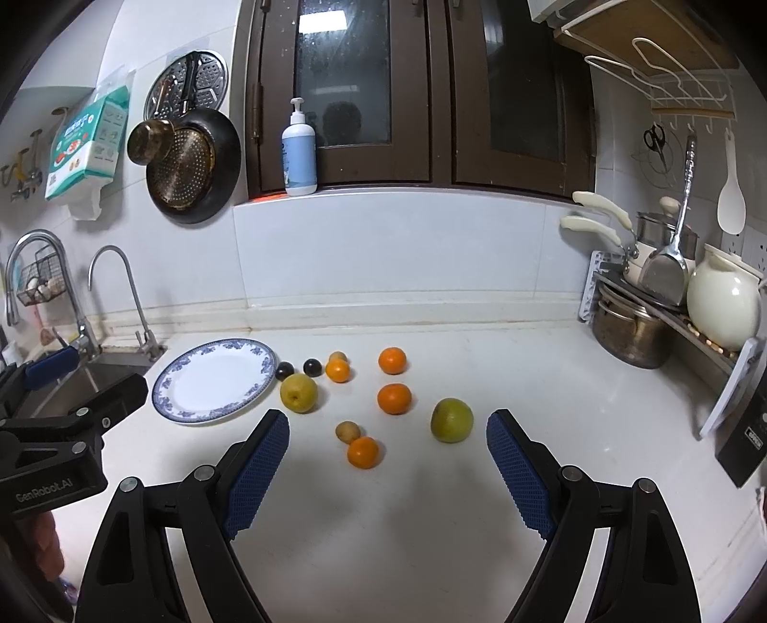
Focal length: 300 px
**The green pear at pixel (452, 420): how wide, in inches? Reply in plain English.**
The width across the green pear at pixel (452, 420) works out to 1.9 inches.

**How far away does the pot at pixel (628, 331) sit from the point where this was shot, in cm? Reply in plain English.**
Measured from the camera, the pot at pixel (628, 331) is 40.6 centimeters away.

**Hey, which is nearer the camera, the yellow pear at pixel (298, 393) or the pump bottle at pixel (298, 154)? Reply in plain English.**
Depth-wise, of the yellow pear at pixel (298, 393) and the pump bottle at pixel (298, 154), the nearer is the yellow pear.

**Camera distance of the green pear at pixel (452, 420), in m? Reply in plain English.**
The depth of the green pear at pixel (452, 420) is 0.295 meters.

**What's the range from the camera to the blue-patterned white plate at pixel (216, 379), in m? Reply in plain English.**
The camera is separated from the blue-patterned white plate at pixel (216, 379) by 0.406 meters.

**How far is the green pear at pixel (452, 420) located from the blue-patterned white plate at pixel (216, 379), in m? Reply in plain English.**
The direct distance between the green pear at pixel (452, 420) and the blue-patterned white plate at pixel (216, 379) works out to 0.356 meters.

